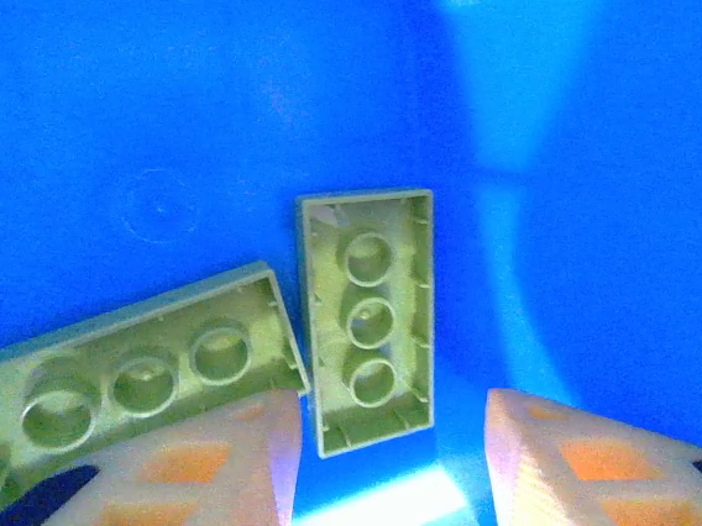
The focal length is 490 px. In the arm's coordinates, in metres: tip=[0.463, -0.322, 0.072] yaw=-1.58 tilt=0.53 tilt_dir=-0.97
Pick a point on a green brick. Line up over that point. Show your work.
Green brick: at (367, 320)
Where the gripper would land: (339, 357)
Offset right in the image ≈ 0.008 m
Offset up in the image ≈ 0.009 m
Image right, in the arm's axes = (cos(yaw), sin(yaw)) = (cos(-1.58), sin(-1.58)) = (-0.009, -1.000)
Image up, in the arm's axes = (-sin(yaw), cos(yaw)) = (1.000, -0.009)
Move = offset right × image right + offset up × image up = 0.008 × (-0.009, -1.000) + 0.009 × (1.000, -0.009) = (0.009, -0.008) m
Target = tip + move = (0.463, -0.322) + (0.009, -0.008) = (0.472, -0.330) m
Distance to move = √(0.009² + (-0.008)²) = 0.012 m
Lined up to begin with (within 0.02 m)? 0.012 < 0.02, so yes
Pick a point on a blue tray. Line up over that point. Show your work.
Blue tray: at (593, 119)
Where the gripper would land: (339, 357)
Offset right in the image ≈ 0.025 m
Offset up in the image ≈ 0.054 m
Image right, in the arm's axes = (cos(yaw), sin(yaw)) = (cos(-1.58), sin(-1.58)) = (-0.009, -1.000)
Image up, in the arm's axes = (-sin(yaw), cos(yaw)) = (1.000, -0.009)
Move = offset right × image right + offset up × image up = 0.025 × (-0.009, -1.000) + 0.054 × (1.000, -0.009) = (0.054, -0.025) m
Target = tip + move = (0.463, -0.322) + (0.054, -0.025) = (0.517, -0.347) m
Distance to move = √(0.054² + (-0.025)²) = 0.060 m
Lined up to begin with (within 0.02 m)? 0.060 ≥ 0.02, so no
